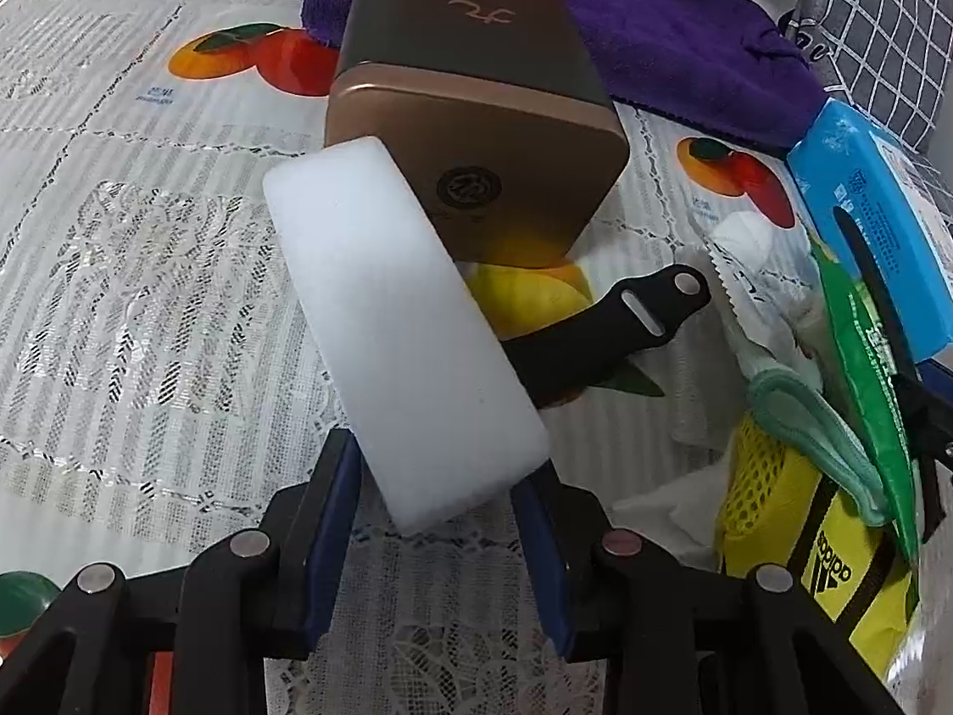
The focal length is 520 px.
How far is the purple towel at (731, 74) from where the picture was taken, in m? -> 0.221
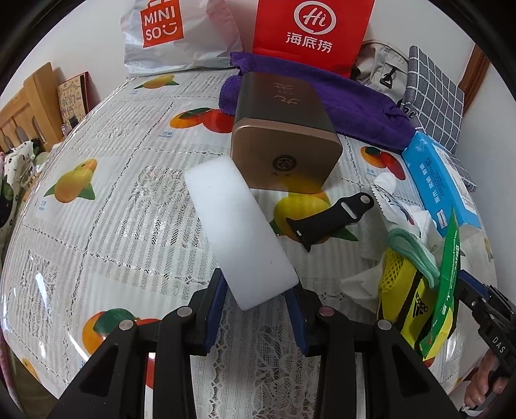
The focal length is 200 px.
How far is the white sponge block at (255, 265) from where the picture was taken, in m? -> 0.088
